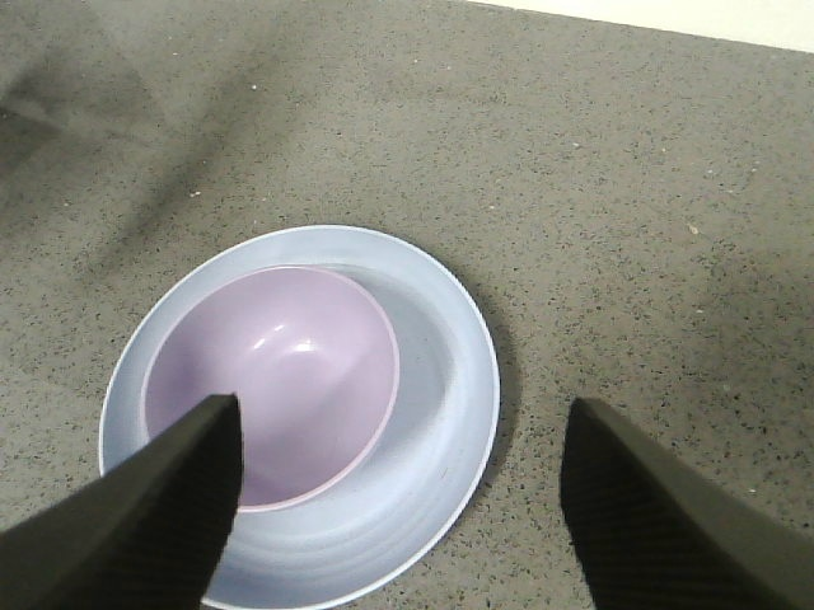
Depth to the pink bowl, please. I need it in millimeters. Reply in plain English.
That's 379 mm.
